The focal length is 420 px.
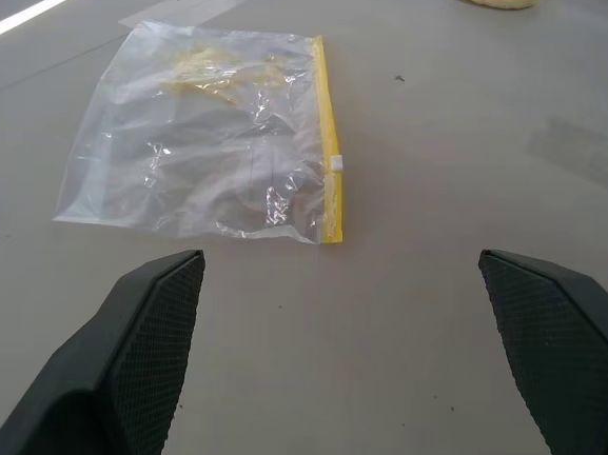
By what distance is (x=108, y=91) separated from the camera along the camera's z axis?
0.864ft

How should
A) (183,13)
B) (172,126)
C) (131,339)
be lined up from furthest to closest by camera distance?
(183,13) > (172,126) > (131,339)

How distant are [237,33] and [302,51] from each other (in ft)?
0.183

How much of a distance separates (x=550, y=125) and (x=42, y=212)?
11.80 inches

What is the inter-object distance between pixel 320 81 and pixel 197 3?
15.6 centimetres

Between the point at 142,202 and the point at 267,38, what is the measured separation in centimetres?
18.3

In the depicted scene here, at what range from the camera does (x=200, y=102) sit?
260 mm

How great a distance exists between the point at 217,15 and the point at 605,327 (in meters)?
0.355

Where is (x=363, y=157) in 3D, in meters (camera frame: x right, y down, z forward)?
(0.033, -0.039, 0.232)

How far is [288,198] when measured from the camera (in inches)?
8.23

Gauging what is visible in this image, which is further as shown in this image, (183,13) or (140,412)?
(183,13)

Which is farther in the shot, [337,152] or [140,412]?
[337,152]

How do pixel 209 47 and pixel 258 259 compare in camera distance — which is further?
pixel 209 47

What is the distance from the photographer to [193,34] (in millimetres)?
316

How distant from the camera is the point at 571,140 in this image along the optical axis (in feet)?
0.844

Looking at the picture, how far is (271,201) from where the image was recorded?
207 millimetres

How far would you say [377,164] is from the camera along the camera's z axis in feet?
0.750

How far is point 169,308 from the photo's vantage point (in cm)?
7.7

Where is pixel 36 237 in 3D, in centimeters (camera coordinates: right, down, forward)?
(-12.2, 0.5, 18.6)

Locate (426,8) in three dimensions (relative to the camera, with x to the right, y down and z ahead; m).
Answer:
(0.111, -0.199, 0.375)

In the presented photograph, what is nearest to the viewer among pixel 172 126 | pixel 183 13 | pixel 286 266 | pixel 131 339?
pixel 131 339

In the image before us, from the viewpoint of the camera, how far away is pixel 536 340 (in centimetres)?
7.8

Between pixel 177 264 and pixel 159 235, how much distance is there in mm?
111
